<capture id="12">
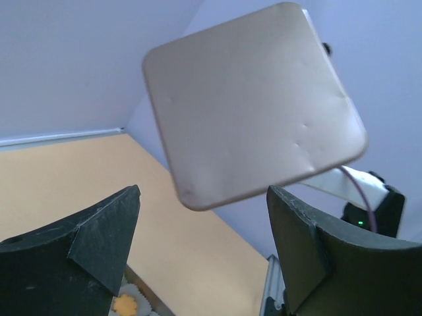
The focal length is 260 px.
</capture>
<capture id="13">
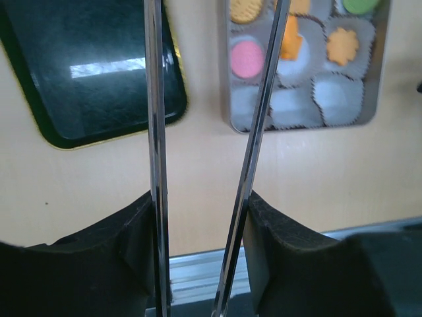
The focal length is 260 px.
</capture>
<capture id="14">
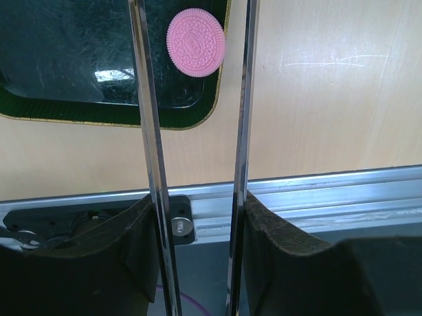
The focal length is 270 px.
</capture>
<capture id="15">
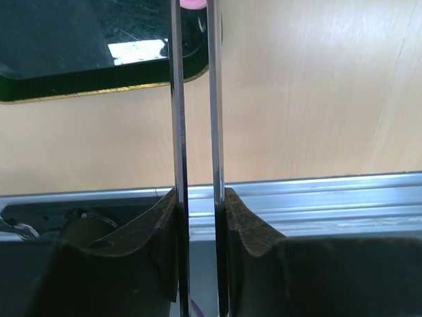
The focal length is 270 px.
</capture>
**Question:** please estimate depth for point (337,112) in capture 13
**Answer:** 33.4 centimeters

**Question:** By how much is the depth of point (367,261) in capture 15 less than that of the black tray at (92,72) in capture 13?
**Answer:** 27.4 centimeters

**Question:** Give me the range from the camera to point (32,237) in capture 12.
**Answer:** 7.7 centimeters

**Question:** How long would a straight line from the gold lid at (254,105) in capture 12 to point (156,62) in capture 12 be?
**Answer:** 10.8 centimeters

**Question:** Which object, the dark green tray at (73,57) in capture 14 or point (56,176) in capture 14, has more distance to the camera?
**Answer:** point (56,176) in capture 14

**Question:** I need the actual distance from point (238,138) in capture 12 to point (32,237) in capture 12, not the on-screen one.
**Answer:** 18.9 centimeters

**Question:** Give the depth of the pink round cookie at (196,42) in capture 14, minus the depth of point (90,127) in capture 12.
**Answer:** -64.2 centimeters

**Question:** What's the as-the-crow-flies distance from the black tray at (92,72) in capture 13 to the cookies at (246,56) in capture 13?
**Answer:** 18.4 centimeters

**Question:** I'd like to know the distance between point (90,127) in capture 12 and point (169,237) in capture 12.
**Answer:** 44.2 centimeters

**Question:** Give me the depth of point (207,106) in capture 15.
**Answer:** 21.2 centimeters

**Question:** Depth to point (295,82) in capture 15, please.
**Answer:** 19.8 centimeters

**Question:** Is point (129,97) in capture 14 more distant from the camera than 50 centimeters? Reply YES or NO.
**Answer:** NO

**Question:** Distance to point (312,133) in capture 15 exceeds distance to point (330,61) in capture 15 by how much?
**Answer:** 3.8 centimeters

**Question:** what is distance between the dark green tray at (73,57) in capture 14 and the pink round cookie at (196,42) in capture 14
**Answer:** 9.6 centimeters

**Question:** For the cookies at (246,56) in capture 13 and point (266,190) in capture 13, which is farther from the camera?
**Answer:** point (266,190) in capture 13

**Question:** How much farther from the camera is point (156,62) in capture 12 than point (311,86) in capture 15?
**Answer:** 5.9 centimeters

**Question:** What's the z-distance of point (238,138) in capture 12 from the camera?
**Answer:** 24.3 centimeters

